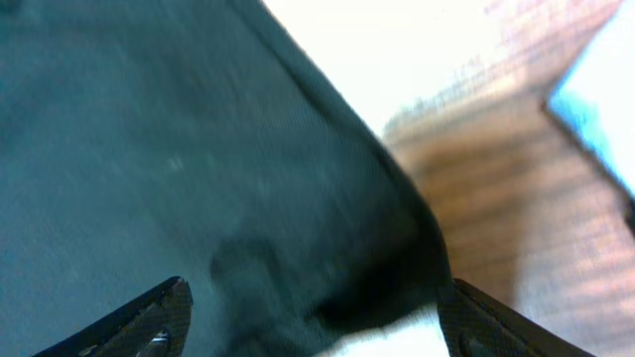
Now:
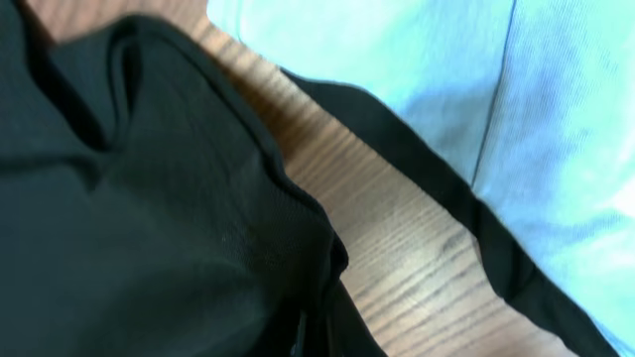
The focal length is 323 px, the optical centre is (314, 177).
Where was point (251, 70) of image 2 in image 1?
[553, 195]
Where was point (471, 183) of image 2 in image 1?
out of view
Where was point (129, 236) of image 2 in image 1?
out of view
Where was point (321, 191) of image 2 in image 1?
out of view
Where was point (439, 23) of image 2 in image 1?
out of view
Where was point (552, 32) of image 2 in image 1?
out of view
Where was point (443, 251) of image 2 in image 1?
out of view
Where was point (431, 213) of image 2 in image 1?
out of view
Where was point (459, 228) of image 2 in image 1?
out of view
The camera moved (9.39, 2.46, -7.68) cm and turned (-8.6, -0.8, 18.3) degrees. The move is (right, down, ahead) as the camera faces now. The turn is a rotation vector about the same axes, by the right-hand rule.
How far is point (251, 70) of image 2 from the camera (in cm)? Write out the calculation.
Same point in image 1: (553, 195)
Lens distortion: small
Corrected for the turn = (553, 195) rotated by (8.6, 0.8, -18.3) degrees = (551, 68)
Disparity in x = 551 − 251 = 300 px
Pixels from centre = 551 − 314 = 237 px
Depth = (focal length × move right − pixels from centre × move ahead) / disparity = (323 × 9.39 − 237 × (-7.68)) / 300 = (3032.97 − (-1820.16)) / 300 = 4853.13 / 300 = 16.2 cm
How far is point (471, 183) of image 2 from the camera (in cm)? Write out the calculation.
Same point in image 1: out of view, so can't triangulate
Depth by eye ≈ 13.3 cm
